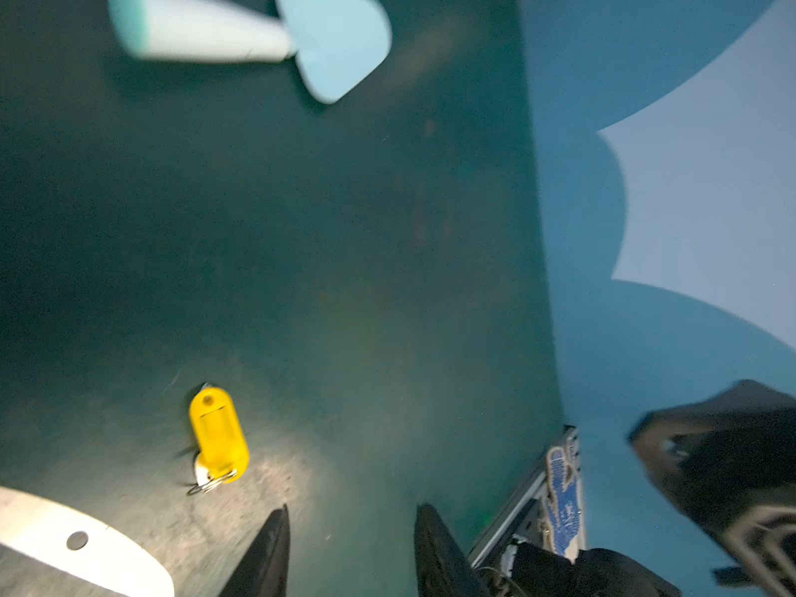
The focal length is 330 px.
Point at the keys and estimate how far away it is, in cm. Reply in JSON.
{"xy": [219, 437], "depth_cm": 18.5}
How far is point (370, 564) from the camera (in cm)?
26.7
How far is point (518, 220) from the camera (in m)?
0.48
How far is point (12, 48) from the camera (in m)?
0.14
